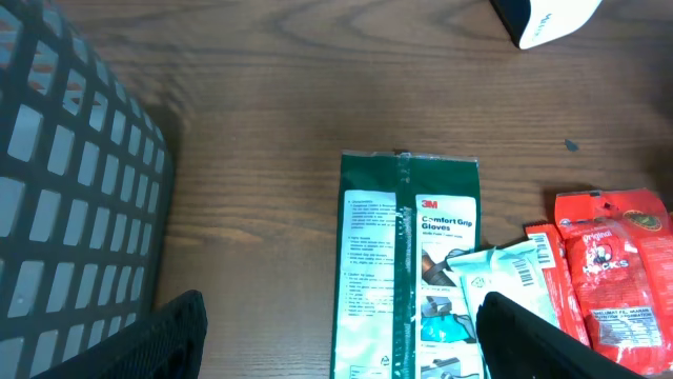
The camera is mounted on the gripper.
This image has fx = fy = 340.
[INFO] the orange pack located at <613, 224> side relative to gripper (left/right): Right
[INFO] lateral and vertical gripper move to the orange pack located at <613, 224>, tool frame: Right 24.8 cm, down 9.1 cm
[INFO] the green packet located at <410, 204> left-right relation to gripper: Right
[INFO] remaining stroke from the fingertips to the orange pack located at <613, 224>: 19.0 cm
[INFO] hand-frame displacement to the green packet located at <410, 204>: Right 7.0 cm, down 8.7 cm, forward 22.2 cm
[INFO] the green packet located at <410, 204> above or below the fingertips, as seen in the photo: Above
